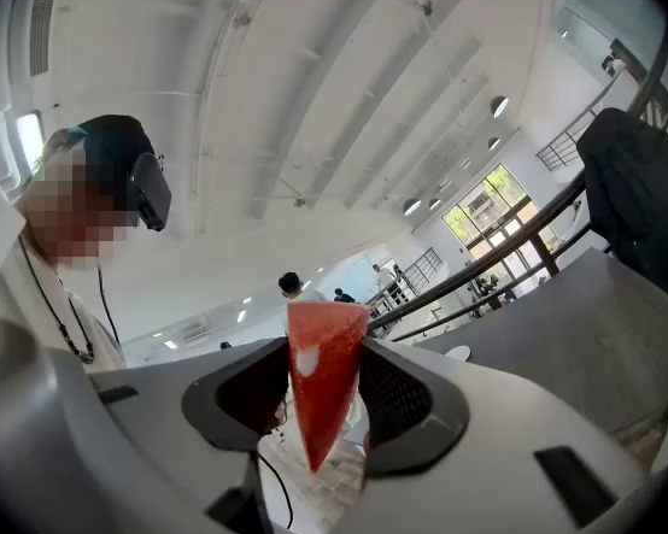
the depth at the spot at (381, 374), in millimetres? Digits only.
80
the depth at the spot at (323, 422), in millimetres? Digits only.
90
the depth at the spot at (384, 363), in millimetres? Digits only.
78
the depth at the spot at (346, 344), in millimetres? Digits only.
90
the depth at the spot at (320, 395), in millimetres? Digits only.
88
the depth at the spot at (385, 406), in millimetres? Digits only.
77
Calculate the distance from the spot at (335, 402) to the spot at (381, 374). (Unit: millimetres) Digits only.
34
